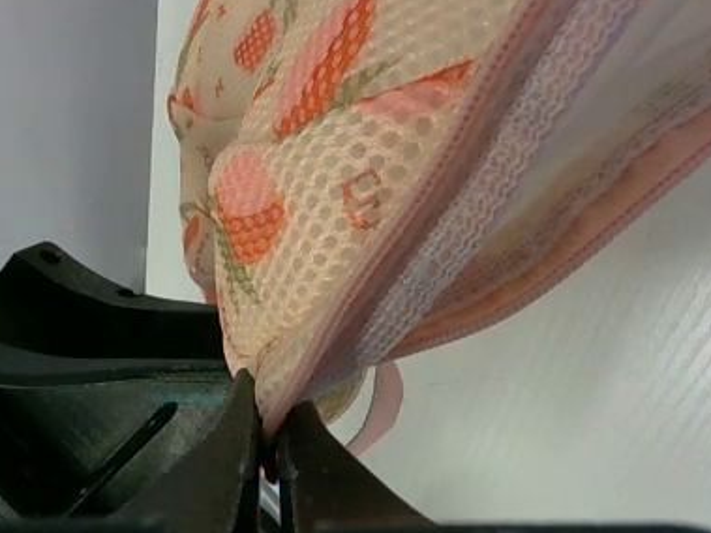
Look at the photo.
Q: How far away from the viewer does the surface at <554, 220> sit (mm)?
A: Approx. 151 mm.
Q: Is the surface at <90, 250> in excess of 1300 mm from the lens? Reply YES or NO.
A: NO.
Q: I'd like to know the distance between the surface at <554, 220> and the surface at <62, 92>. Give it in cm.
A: Approx. 40.0 cm.
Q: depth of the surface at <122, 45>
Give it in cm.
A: Approx. 47.5 cm.
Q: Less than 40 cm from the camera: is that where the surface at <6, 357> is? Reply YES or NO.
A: YES.
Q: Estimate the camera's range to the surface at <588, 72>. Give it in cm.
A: Approx. 11.5 cm.
